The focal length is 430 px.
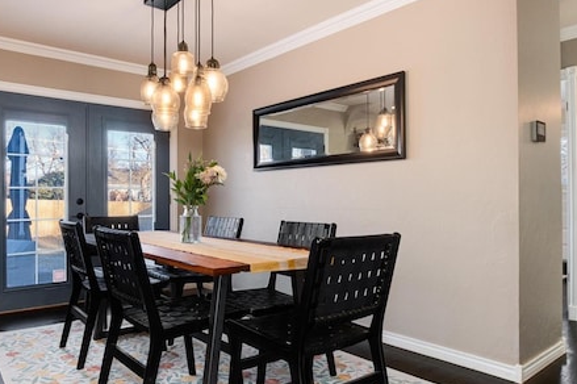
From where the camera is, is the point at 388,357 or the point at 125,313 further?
the point at 388,357

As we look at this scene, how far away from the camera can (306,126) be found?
12.4ft

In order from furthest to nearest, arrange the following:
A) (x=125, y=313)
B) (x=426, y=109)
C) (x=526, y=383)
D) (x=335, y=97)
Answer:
(x=335, y=97)
(x=426, y=109)
(x=526, y=383)
(x=125, y=313)

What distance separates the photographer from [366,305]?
1.79 metres

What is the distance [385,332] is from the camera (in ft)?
10.4

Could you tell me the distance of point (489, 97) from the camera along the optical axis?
2.67 meters

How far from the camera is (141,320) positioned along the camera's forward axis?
6.29ft

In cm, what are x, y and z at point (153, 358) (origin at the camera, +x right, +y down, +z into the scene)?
(-57, 69, 172)

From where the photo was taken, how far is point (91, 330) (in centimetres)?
244

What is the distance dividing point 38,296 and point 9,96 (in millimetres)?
1860

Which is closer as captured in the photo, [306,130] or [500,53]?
[500,53]

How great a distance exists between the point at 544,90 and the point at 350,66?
1.32 meters

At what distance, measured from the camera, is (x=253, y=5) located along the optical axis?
10.7ft

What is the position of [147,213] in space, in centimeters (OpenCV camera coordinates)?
(-155, 24, 458)

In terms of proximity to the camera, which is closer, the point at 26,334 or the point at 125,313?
the point at 125,313

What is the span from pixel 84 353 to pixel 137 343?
17.8 inches

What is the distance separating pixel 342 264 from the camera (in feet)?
5.25

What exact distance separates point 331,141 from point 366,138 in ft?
1.10

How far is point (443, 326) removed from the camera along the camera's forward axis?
285 centimetres

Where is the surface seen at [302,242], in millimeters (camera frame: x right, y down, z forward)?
(86, 323, 2715)

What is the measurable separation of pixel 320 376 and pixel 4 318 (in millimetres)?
2814

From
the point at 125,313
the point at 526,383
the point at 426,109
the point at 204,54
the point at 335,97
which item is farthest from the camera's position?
the point at 204,54

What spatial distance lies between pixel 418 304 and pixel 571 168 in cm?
202
